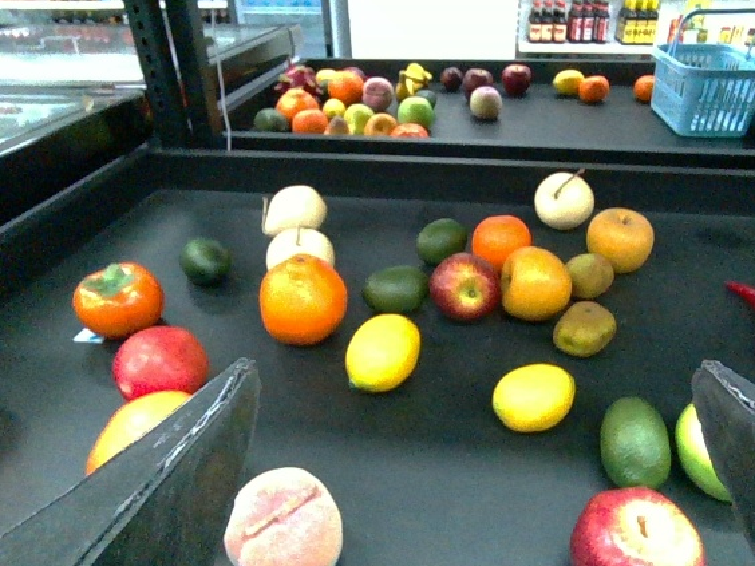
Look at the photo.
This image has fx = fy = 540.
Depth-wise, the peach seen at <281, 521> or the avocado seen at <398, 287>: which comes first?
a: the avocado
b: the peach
b
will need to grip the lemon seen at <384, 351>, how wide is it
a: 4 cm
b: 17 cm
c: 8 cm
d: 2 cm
c
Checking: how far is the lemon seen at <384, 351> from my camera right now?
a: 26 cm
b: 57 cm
b
